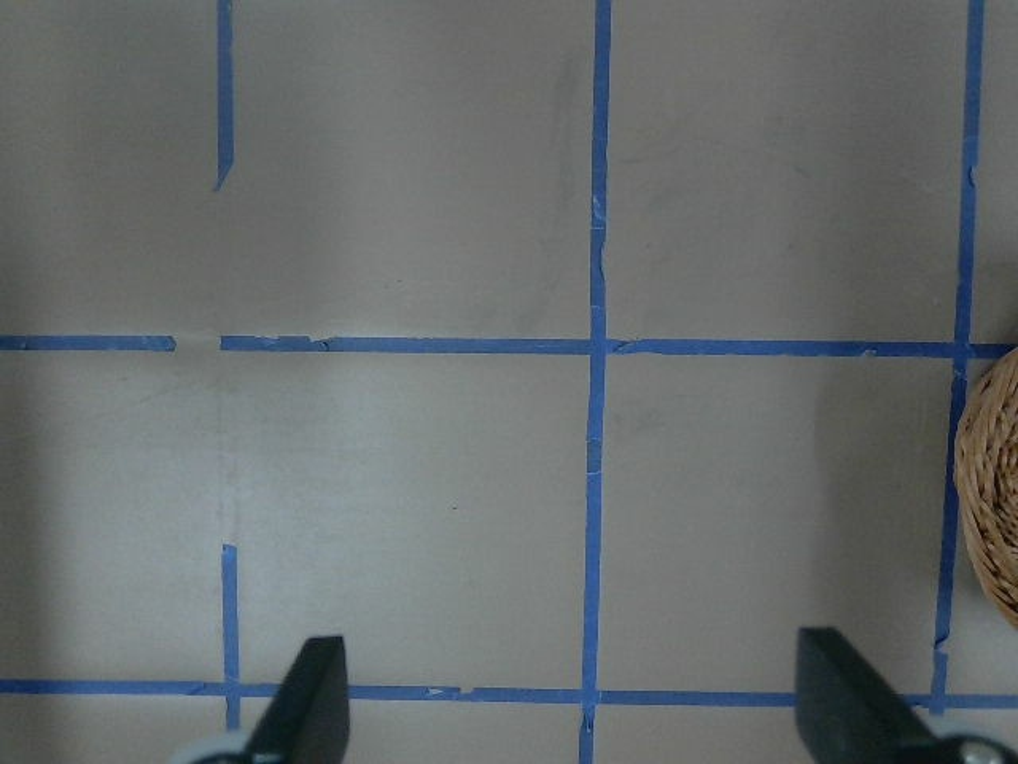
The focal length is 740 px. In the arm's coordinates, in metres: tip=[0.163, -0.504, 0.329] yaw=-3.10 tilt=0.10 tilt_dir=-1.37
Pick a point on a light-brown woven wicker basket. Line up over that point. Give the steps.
Light-brown woven wicker basket: pixel (988, 428)
Going straight down, the gripper lands at: (541, 462)
Gap right in the image ≈ 0.249 m
Gap up in the image ≈ 0.021 m
Image right, in the arm's axes = (cos(yaw), sin(yaw)) = (cos(-3.10), sin(-3.10)) = (-0.999, -0.042)
Image up, in the arm's axes = (-sin(yaw), cos(yaw)) = (0.042, -0.999)
Move = gap right × image right + gap up × image up = 0.249 × (-0.999, -0.042) + 0.021 × (0.042, -0.999) = (-0.248, -0.031) m
New position = tip + move = (0.163, -0.504) + (-0.248, -0.031) = (-0.085, -0.535) m
Distance to move = √((-0.248)² + (-0.031)²) = 0.250 m
Lined up before moving (within 0.02 m)? 0.250 ≥ 0.02, so no
